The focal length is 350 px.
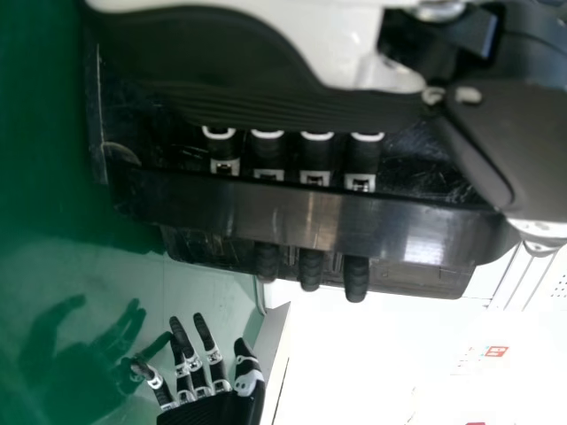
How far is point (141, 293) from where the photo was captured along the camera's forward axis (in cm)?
26.4

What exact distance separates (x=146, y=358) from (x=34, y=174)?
20.6cm

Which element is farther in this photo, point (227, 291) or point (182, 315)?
point (227, 291)

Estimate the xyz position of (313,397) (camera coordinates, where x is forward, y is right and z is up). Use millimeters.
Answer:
(855, 64, -531)

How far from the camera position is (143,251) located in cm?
26.1

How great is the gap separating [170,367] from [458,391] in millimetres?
810

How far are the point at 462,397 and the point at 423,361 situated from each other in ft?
0.62

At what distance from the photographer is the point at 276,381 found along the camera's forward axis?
753 millimetres

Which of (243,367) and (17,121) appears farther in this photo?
(243,367)

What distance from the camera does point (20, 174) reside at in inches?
5.48

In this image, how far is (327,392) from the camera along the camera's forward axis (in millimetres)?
849

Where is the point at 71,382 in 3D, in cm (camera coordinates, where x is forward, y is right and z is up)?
(18.5, -14.6, -11.9)

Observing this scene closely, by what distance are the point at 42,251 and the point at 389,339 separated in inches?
29.04

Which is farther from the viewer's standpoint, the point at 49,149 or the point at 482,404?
the point at 482,404

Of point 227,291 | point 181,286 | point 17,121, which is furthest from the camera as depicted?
point 227,291

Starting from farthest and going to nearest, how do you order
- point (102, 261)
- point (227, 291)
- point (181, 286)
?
1. point (227, 291)
2. point (181, 286)
3. point (102, 261)

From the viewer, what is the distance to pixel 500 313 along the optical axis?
25.73 inches

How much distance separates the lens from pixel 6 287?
0.444ft

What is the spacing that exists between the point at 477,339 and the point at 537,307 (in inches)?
6.32

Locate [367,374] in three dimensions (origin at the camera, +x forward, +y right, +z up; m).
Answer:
(0.803, 0.197, -0.436)

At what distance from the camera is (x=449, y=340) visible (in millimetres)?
715

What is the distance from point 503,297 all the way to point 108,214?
28.49 inches

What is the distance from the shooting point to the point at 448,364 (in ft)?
2.50
